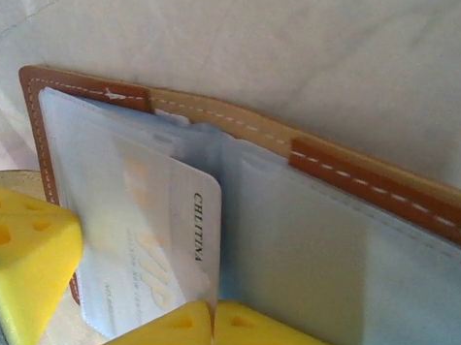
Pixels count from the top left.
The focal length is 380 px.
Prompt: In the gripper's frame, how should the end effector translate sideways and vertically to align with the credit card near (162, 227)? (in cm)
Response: It's 1.2 cm left and 2.1 cm up in the gripper's frame.

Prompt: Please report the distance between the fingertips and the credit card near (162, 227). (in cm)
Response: That's about 2.6 cm.

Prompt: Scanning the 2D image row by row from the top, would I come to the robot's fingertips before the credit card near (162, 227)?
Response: No.

